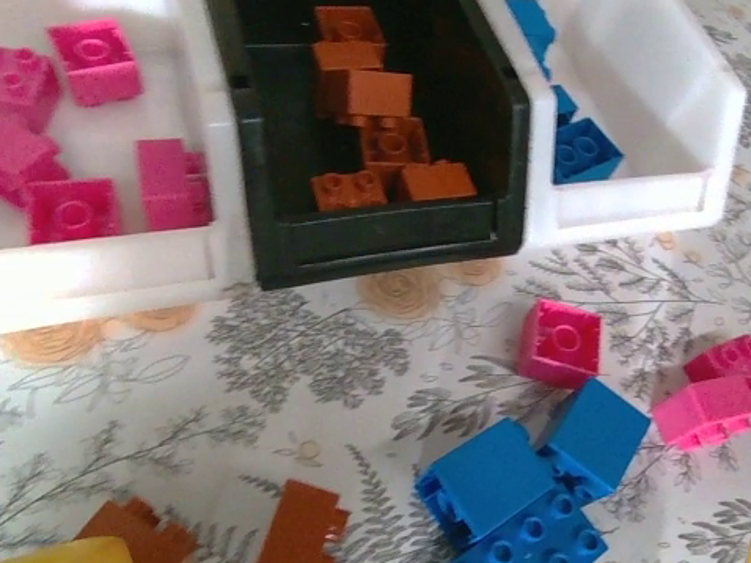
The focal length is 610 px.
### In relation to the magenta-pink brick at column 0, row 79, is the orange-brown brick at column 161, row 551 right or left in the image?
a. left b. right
b

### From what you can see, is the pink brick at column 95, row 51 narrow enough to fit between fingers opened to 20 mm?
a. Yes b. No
b

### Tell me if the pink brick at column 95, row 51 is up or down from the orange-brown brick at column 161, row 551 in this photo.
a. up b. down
a

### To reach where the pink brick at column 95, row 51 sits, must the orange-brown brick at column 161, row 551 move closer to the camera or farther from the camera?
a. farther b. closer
a

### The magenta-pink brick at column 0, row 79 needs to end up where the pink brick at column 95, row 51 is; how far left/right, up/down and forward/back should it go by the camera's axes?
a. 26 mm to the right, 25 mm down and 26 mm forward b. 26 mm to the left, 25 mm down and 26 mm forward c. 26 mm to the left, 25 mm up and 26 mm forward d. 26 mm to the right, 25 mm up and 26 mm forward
d

